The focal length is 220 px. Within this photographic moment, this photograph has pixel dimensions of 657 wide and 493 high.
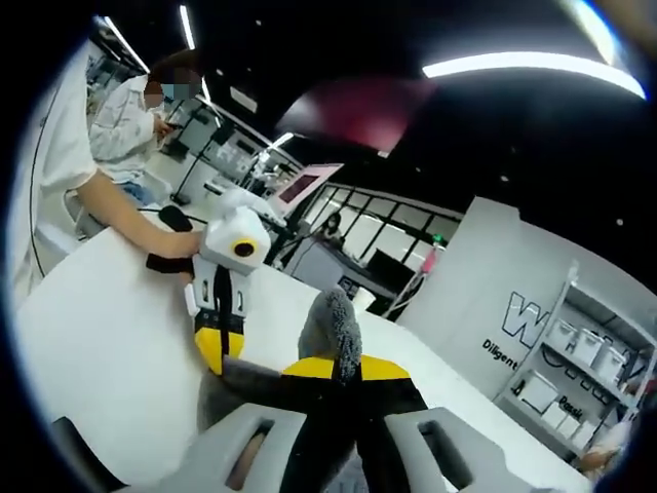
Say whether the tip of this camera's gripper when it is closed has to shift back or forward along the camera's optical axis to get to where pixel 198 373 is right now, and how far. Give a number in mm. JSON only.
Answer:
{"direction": "forward", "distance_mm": 30}

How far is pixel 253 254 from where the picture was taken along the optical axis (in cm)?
23.9

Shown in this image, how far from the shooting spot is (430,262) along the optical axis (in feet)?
8.652

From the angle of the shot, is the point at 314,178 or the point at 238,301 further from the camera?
the point at 314,178

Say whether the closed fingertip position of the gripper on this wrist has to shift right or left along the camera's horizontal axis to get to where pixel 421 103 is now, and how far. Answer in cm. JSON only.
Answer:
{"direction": "right", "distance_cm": 22.2}

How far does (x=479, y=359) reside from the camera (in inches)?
75.92

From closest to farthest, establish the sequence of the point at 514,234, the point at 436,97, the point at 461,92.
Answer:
the point at 436,97 < the point at 461,92 < the point at 514,234

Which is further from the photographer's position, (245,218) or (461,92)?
(461,92)

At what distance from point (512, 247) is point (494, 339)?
1.164m

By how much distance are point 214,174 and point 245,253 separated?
367.6 centimetres

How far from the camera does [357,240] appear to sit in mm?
5182

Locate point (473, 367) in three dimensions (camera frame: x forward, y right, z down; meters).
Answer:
(1.937, 1.521, 1.284)

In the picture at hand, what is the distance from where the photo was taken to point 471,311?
220.3 cm

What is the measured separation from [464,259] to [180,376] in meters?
2.883

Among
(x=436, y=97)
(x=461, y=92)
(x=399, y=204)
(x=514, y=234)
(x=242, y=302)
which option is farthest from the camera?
(x=399, y=204)

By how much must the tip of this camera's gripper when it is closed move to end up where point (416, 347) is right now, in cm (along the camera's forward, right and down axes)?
(66.9, 29.0, 31.8)

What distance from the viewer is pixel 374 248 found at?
4726mm

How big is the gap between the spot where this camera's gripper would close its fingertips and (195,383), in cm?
16.4

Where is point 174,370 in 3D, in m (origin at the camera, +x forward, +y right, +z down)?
(0.137, -0.159, 0.108)

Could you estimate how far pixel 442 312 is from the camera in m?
2.389

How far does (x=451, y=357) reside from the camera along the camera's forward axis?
2158mm

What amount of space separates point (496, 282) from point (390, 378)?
9.074ft

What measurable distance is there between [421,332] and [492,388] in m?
1.191

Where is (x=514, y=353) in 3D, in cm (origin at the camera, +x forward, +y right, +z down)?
(165.4, 191.4, 108.2)

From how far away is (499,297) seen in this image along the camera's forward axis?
205.4cm

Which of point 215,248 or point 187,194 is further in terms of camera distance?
point 187,194

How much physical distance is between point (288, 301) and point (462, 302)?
2431mm
